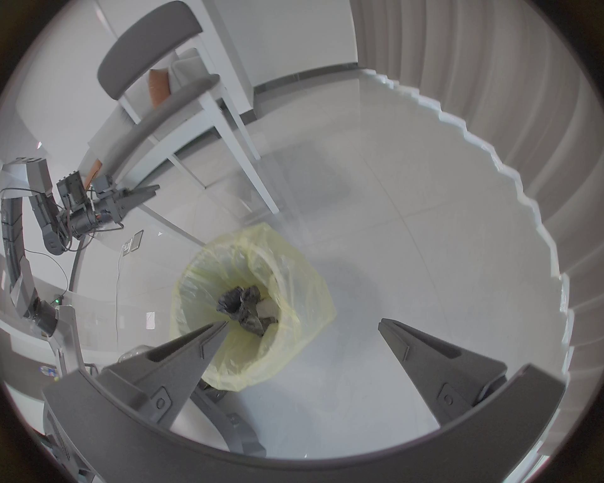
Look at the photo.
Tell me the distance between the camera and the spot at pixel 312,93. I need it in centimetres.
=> About 90.3 cm.
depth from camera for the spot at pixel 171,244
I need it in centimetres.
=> About 63.4 cm.
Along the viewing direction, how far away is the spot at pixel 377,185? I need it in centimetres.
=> About 45.8 cm.
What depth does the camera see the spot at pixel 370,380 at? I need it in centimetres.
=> About 26.7 cm.
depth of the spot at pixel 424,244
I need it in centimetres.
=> About 35.1 cm.
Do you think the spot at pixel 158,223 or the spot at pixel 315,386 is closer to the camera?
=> The spot at pixel 315,386.
